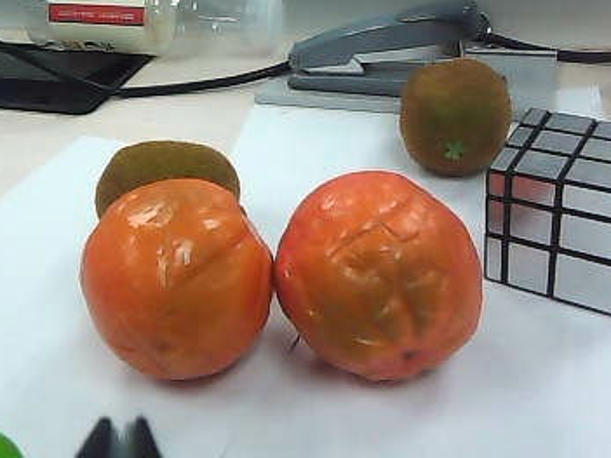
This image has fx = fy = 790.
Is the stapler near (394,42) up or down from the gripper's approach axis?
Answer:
down
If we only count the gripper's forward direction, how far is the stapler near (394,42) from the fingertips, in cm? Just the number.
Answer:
39.0
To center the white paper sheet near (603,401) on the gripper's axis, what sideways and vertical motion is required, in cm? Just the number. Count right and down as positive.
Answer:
(+15.1, +15.1)
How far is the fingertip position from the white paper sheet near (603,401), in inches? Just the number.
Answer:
9.9
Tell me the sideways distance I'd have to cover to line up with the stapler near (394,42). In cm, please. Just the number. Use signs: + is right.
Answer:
+12.6
